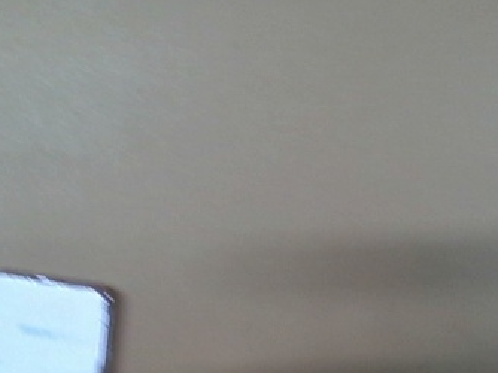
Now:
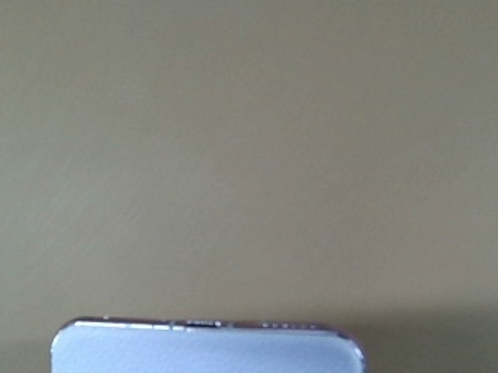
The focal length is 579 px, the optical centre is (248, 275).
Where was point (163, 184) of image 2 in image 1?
[103, 66]
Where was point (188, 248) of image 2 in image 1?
[120, 110]
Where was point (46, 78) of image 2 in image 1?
out of view
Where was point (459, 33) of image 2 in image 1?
out of view
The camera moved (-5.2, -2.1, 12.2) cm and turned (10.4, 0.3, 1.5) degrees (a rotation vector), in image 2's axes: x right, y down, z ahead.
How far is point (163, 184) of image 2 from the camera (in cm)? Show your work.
In image 1: (103, 66)
Lens distortion: small
Without the rotation = (103, 66) rotated by (-10.4, -0.3, -1.5) degrees = (103, 182)
Parallax in x = 103 - 163 = -60 px
Pixels from centre = 103 - 248 = -145 px
Depth = (focal length * move right - pixels from centre * move ahead) / parallax = (579 * (-5.2) - (-145) * 12.2) / (-60) = (-3010.8 - (-1769)) / (-60) = -1241.8 / (-60) = 20.7 cm
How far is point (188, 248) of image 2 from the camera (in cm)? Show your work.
In image 1: (120, 110)
Lens distortion: small
Without the rotation = (120, 110) rotated by (-10.4, -0.3, -1.5) degrees = (118, 222)
Parallax in x = 118 - 188 = -70 px
Pixels from centre = 118 - 248 = -130 px
Depth = (focal length * move right - pixels from centre * move ahead) / parallax = (579 * (-5.2) - (-130) * 12.2) / (-70) = (-3010.8 - (-1586)) / (-70) = -1424.8 / (-70) = 20.4 cm
